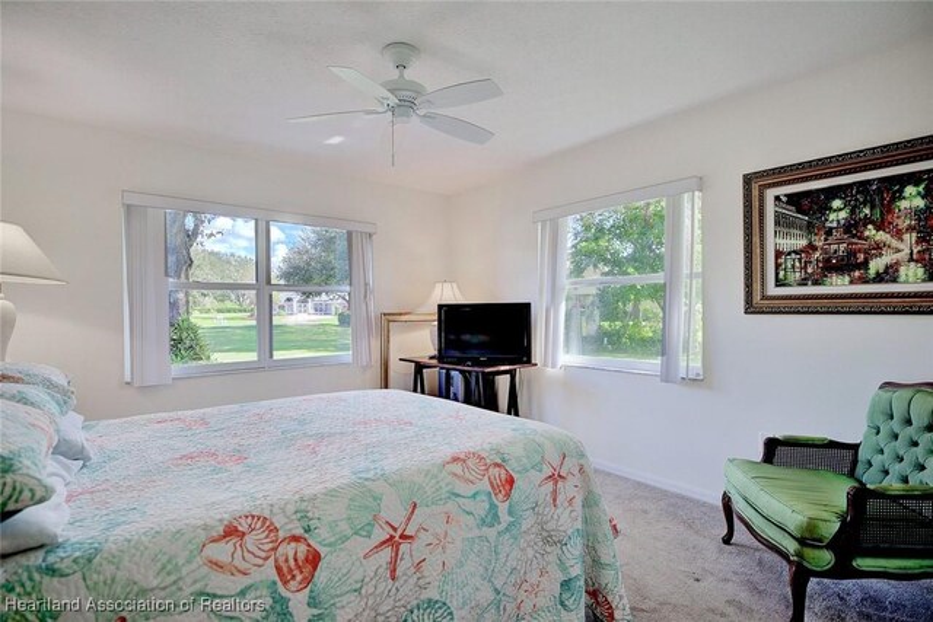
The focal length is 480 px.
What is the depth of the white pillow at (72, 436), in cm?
143.8
